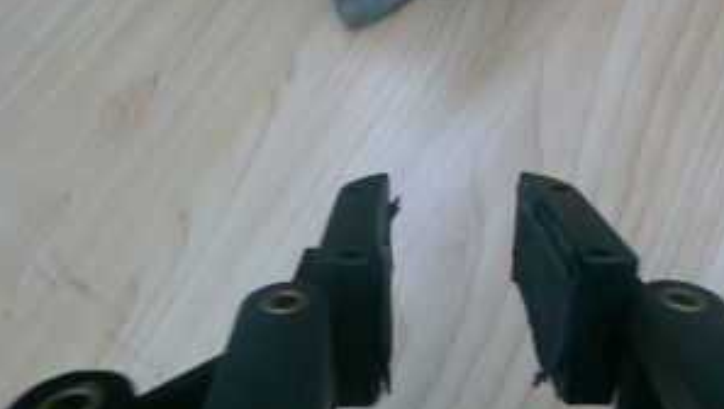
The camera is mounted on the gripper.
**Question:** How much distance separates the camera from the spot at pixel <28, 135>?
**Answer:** 10.7 inches

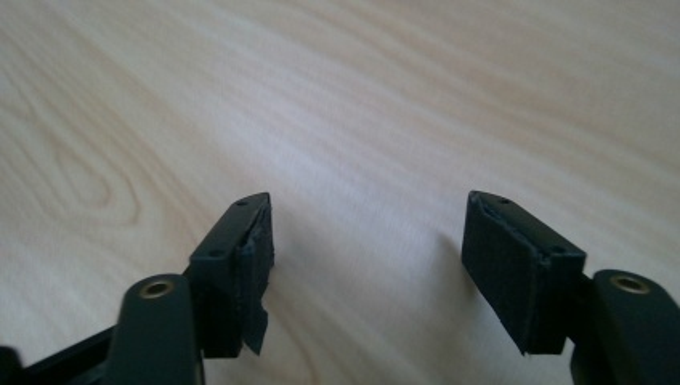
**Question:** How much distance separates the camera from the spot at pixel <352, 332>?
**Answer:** 3.9 inches

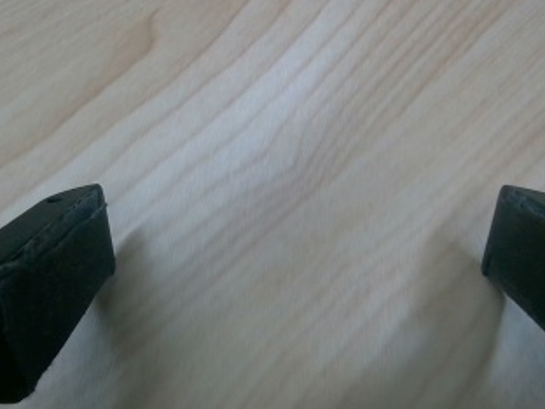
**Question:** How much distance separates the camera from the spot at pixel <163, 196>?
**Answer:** 4.2 inches

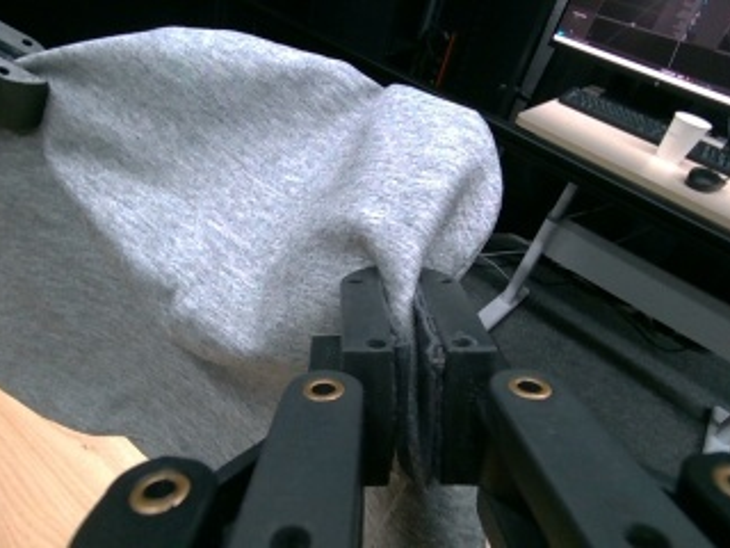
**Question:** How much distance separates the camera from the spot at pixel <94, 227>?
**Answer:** 6.6 inches

